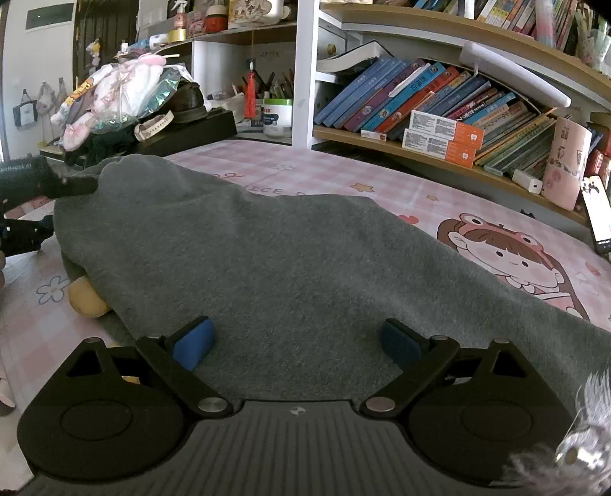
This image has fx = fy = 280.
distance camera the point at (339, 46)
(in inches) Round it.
23 in
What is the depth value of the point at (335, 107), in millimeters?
574 mm
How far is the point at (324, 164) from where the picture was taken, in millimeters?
479 mm
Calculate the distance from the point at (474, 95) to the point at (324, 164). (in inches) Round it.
13 in
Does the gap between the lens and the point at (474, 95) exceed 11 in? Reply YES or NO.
YES
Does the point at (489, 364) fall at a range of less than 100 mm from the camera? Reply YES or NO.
YES
